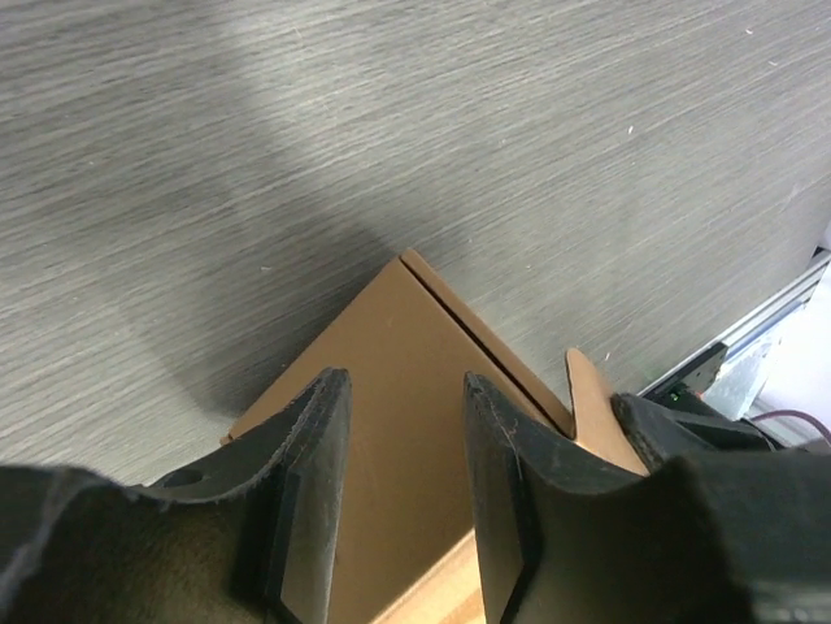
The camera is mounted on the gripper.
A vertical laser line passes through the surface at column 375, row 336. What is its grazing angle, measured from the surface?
4°
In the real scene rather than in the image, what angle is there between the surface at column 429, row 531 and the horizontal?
68°
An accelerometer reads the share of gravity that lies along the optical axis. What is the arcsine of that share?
42°
